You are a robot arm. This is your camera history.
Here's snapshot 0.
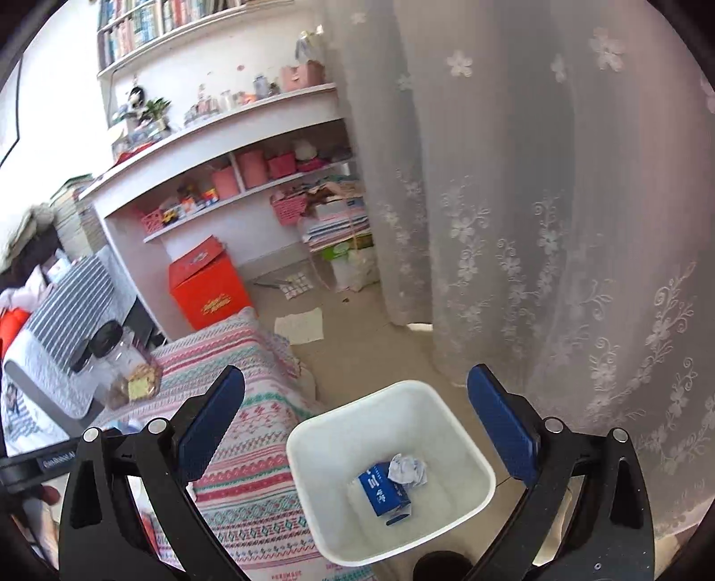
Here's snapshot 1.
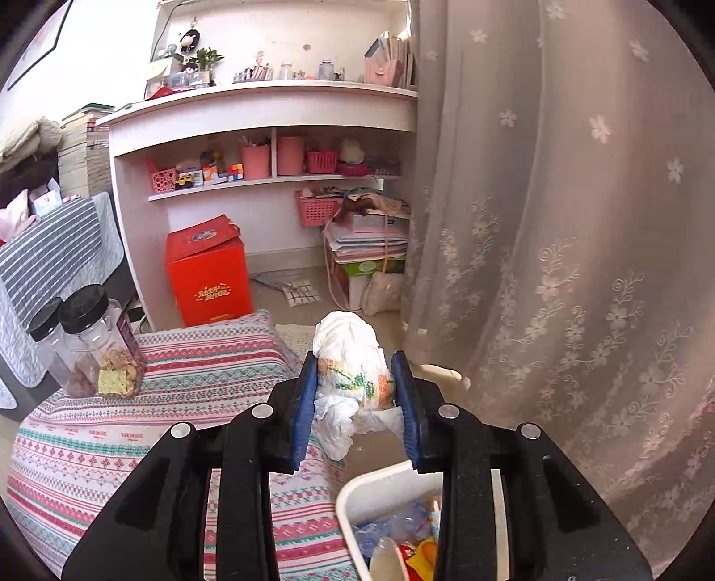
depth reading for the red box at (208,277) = 75.5 cm
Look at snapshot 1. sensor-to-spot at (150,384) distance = 33.1 cm
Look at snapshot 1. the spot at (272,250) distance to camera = 118.9 cm
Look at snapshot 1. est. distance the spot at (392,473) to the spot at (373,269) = 68.1 cm
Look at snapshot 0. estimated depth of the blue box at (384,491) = 42.5 cm
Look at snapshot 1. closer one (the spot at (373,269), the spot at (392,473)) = The spot at (392,473)
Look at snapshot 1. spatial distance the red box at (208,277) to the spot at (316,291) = 44.6 cm
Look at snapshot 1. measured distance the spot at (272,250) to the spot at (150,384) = 92.3 cm
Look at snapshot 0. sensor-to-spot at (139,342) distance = 43.4 cm
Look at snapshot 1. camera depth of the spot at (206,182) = 80.2 cm
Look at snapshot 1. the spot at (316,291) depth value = 109.2 cm
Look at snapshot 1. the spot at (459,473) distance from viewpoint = 5.3 cm
